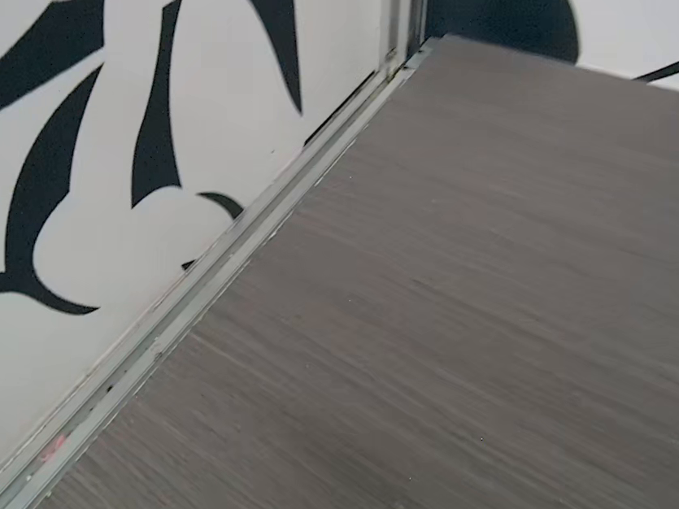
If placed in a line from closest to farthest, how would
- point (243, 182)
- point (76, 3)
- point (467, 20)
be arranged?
point (76, 3)
point (243, 182)
point (467, 20)

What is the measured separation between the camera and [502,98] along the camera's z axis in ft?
1.452

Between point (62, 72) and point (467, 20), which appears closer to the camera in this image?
point (62, 72)

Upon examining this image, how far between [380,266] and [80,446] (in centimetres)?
19.5

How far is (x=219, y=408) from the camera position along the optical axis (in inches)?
10.87

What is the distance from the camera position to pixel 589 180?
383 millimetres

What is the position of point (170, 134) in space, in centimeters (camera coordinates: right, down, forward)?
(-10.9, -7.2, 34.1)

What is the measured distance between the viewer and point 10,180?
25.5 cm

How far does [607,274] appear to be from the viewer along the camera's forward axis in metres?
0.332

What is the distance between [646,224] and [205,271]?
286 mm

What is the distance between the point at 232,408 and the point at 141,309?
0.440 feet

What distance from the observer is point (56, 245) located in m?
0.291

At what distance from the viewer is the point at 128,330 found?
366 mm

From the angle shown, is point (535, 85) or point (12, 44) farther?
point (535, 85)

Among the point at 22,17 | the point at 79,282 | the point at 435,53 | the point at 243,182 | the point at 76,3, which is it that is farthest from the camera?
the point at 435,53

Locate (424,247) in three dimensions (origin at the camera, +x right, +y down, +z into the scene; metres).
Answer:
(0.050, -0.004, 0.347)

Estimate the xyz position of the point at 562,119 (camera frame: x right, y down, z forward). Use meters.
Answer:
(0.158, -0.091, 0.425)

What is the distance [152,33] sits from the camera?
302 millimetres

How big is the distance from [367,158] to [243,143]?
0.095 meters

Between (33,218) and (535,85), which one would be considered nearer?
(33,218)

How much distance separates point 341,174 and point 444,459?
200mm

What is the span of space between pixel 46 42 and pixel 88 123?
46 mm

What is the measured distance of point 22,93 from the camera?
24.6 centimetres
